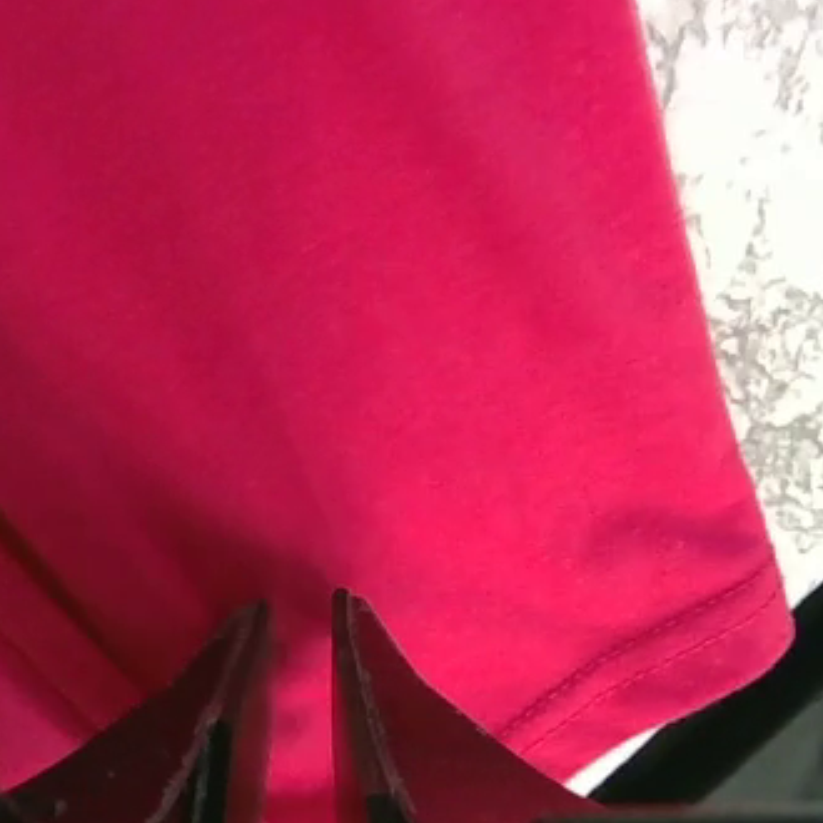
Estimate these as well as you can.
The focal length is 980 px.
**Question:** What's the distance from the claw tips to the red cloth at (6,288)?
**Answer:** 0.064 metres

